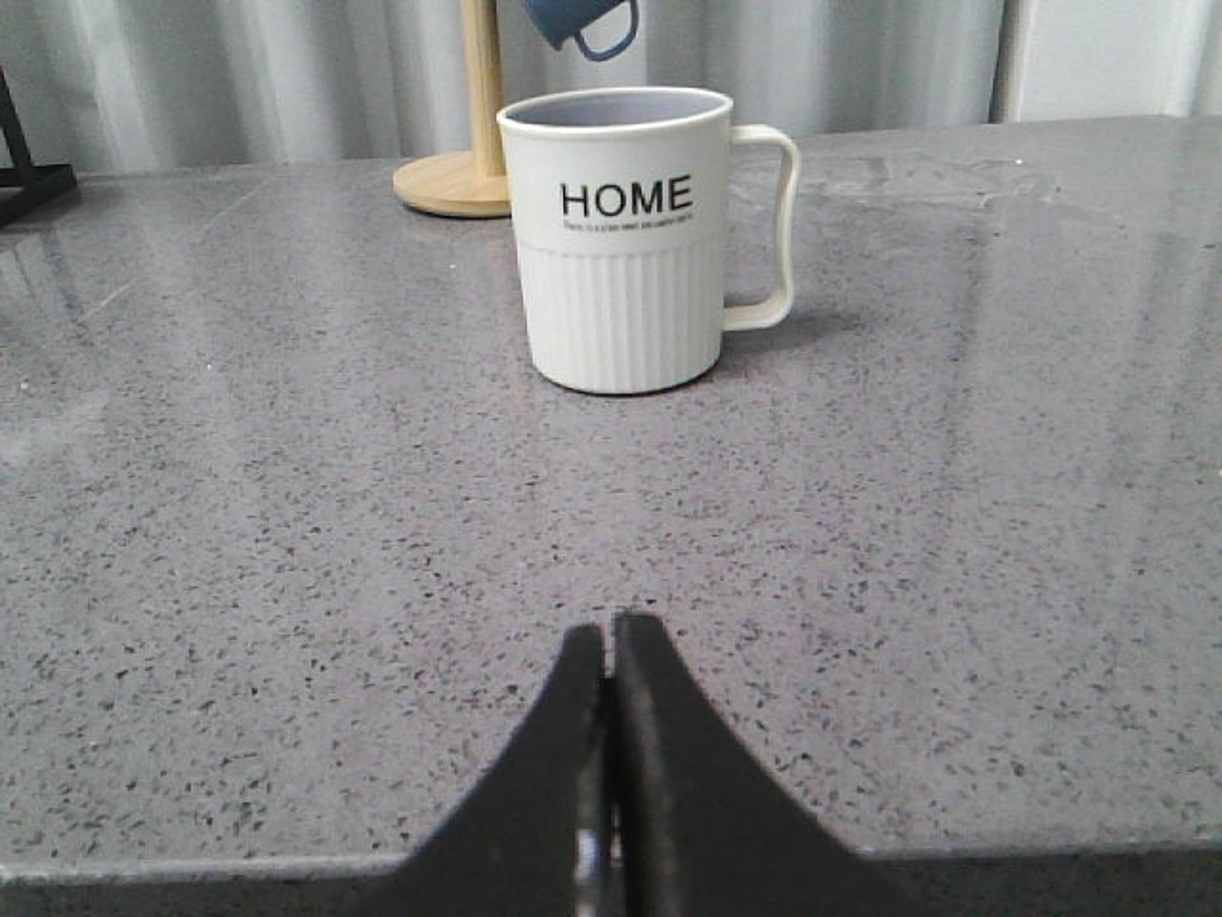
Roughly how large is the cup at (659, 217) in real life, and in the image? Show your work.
Actual span ≈ 11.5 cm
Edge pixels: (642, 88), (682, 381)
Span in the image = √((682 − 642)² + (381 − 88)²) = 296 px
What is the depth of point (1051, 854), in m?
0.178
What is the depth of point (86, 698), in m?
0.226
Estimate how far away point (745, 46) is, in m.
0.724
